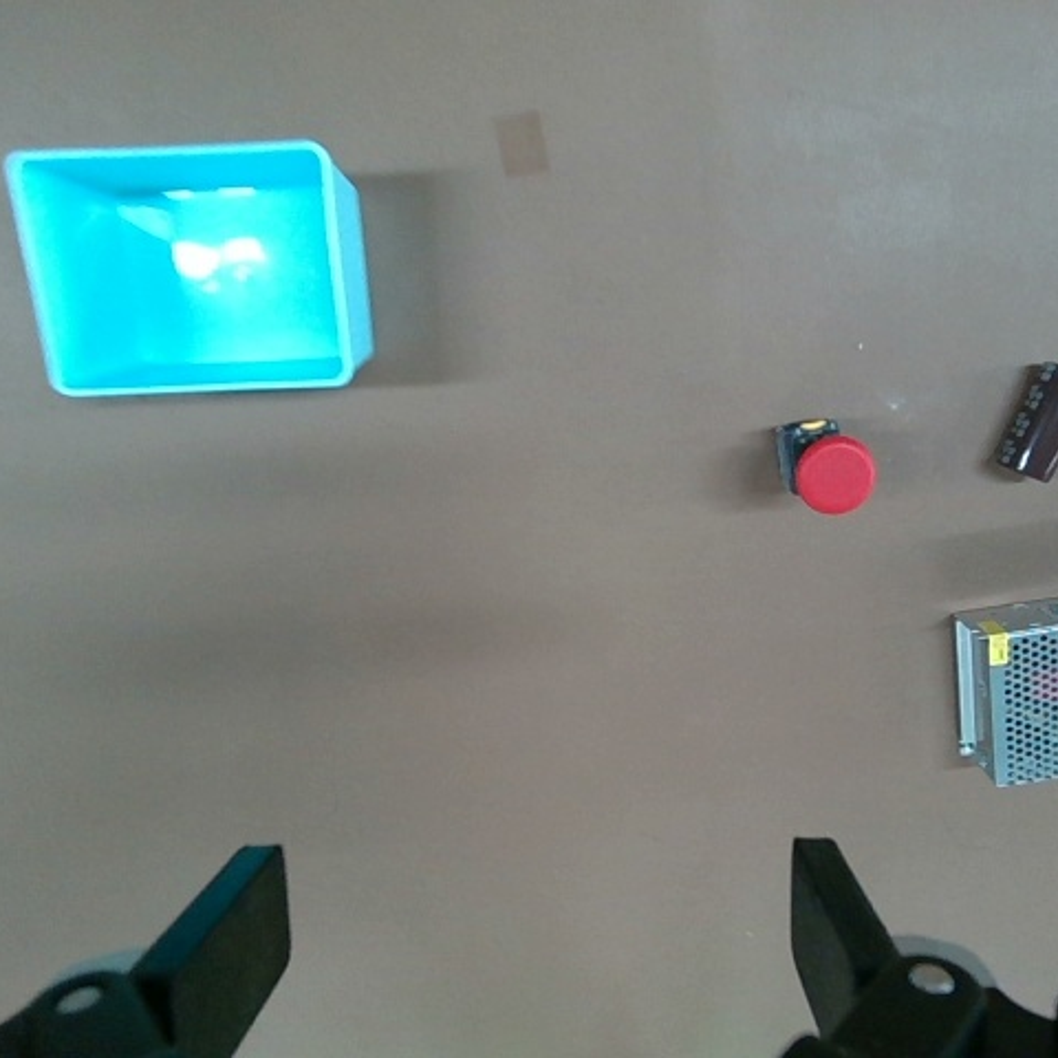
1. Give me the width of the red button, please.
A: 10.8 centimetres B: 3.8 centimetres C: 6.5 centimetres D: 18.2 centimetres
B
